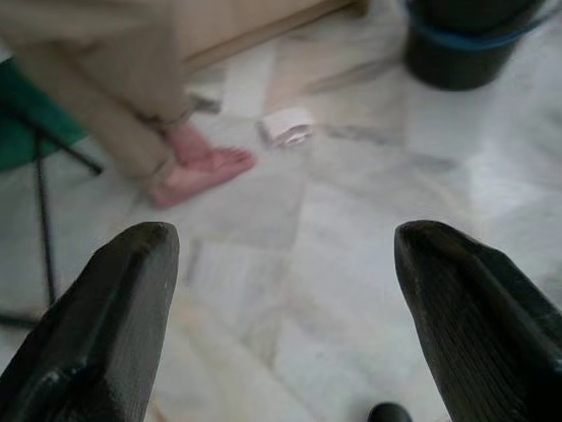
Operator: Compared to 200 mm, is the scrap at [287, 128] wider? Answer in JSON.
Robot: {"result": false}
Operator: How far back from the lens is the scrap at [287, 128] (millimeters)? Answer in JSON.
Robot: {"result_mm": 912}
